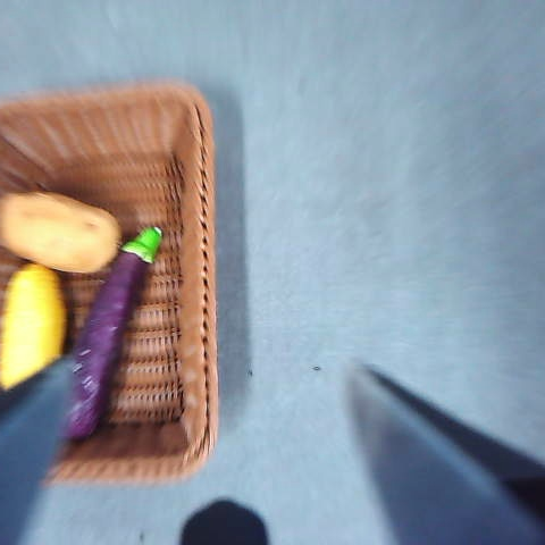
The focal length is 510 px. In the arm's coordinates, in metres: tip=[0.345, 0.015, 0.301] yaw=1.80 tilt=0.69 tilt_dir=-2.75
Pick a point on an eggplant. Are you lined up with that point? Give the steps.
Eggplant: pixel (99, 341)
Where the gripper would land if lowered vertically: (261, 412)
Gap right in the image ≈ -0.114 m
Gap up in the image ≈ 0.047 m
Image right, in the arm's axes = (cos(yaw), sin(yaw)) = (cos(1.80), sin(1.80)) = (-0.227, 0.974)
Image up, in the arm's axes = (-sin(yaw), cos(yaw)) = (-0.974, -0.227)
Move = gap right × image right + gap up × image up = -0.114 × (-0.227, 0.974) + 0.047 × (-0.974, -0.227) = (-0.020, -0.122) m
Goal = tip + move = (0.345, 0.015) + (-0.020, -0.122) = (0.325, -0.107) m
Distance to move = √((-0.020)² + (-0.122)²) = 0.124 m
Lined up (within 0.02 m)? 0.124 ≥ 0.02, so no
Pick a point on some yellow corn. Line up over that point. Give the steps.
Yellow corn: pixel (33, 317)
Where the gripper would land if lowered vertically: (261, 412)
Gap right in the image ≈ -0.165 m
Gap up in the image ≈ 0.065 m
Image right, in the arm's axes = (cos(yaw), sin(yaw)) = (cos(1.80), sin(1.80)) = (-0.227, 0.974)
Image up, in the arm's axes = (-sin(yaw), cos(yaw)) = (-0.974, -0.227)
Move = gap right × image right + gap up × image up = -0.165 × (-0.227, 0.974) + 0.065 × (-0.974, -0.227) = (-0.026, -0.175) m
Goal = tip + move = (0.345, 0.015) + (-0.026, -0.175) = (0.319, -0.160) m
Distance to move = √((-0.026)² + (-0.175)²) = 0.177 m
Already lined up (within 0.02 m)? 0.177 ≥ 0.02, so no
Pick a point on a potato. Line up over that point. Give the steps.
Potato: pixel (51, 229)
Where the gripper would land if lowered vertically: (261, 412)
Gap right in the image ≈ -0.147 m
Gap up in the image ≈ 0.124 m
Image right, in the arm's axes = (cos(yaw), sin(yaw)) = (cos(1.80), sin(1.80)) = (-0.227, 0.974)
Image up, in the arm's axes = (-sin(yaw), cos(yaw)) = (-0.974, -0.227)
Move = gap right × image right + gap up × image up = -0.147 × (-0.227, 0.974) + 0.124 × (-0.974, -0.227) = (-0.087, -0.171) m
Goal = tip + move = (0.345, 0.015) + (-0.087, -0.171) = (0.258, -0.156) m
Distance to move = √((-0.087)² + (-0.171)²) = 0.192 m
Already lined up (within 0.02 m)? 0.192 ≥ 0.02, so no
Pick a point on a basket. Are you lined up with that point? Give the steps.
Basket: pixel (126, 150)
Where the gripper would land if lowered vertically: (261, 412)
Gap right in the image ≈ -0.110 m
Gap up in the image ≈ 0.215 m
Image right, in the arm's axes = (cos(yaw), sin(yaw)) = (cos(1.80), sin(1.80)) = (-0.227, 0.974)
Image up, in the arm's axes = (-sin(yaw), cos(yaw)) = (-0.974, -0.227)
Move = gap right × image right + gap up × image up = -0.110 × (-0.227, 0.974) + 0.215 × (-0.974, -0.227) = (-0.184, -0.156) m
Goal = tip + move = (0.345, 0.015) + (-0.184, -0.156) = (0.161, -0.141) m
Distance to move = √((-0.184)² + (-0.156)²) = 0.241 m
Lined up (within 0.02 m)? 0.241 ≥ 0.02, so no
